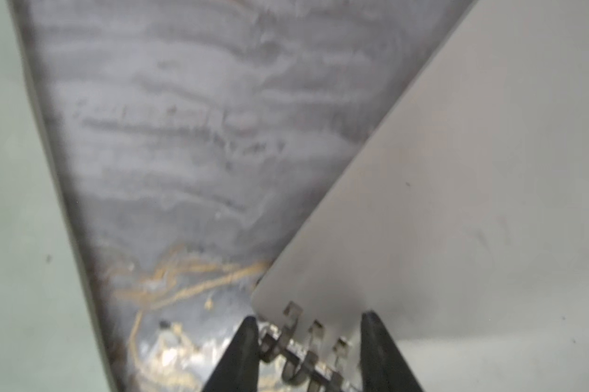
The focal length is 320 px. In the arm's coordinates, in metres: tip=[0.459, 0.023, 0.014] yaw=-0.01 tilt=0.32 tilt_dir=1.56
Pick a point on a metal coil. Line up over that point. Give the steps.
Metal coil: at (315, 358)
Where the gripper would land: (316, 321)
Offset right in the picture ≈ 0.000 m
Offset up in the picture ≈ -0.007 m
Picture right, in the arm's axes = (cos(yaw), sin(yaw)) = (cos(-0.01), sin(-0.01)) = (1.000, -0.010)
Picture up, in the arm's axes = (-sin(yaw), cos(yaw)) = (0.010, 1.000)
Move = offset right × picture right + offset up × picture up = 0.000 × (1.000, -0.010) + (-0.007) × (0.010, 1.000) = (0.000, -0.007) m
Goal = tip + move = (0.459, 0.023) + (0.000, -0.007) = (0.459, 0.016) m
Length of the move = √(0.000² + (-0.007)²) = 0.007 m
Lined up before moving (within 0.02 m)? 0.007 < 0.02, so yes
